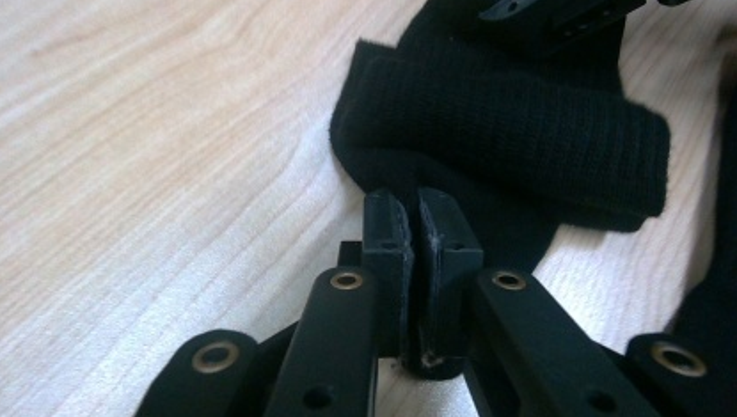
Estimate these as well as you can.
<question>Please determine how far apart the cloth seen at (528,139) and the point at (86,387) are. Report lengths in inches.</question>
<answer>5.2 inches</answer>
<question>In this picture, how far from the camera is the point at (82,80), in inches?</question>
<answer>5.2 inches</answer>
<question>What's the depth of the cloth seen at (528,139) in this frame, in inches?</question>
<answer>4.2 inches</answer>
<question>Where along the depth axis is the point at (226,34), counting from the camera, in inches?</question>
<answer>5.6 inches</answer>
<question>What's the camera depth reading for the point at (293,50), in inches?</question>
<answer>5.5 inches</answer>
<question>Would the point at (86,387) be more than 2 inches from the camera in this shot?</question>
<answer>Yep</answer>
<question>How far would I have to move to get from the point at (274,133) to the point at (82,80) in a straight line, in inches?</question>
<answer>2.8 inches</answer>
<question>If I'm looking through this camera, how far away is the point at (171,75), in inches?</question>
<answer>5.3 inches</answer>
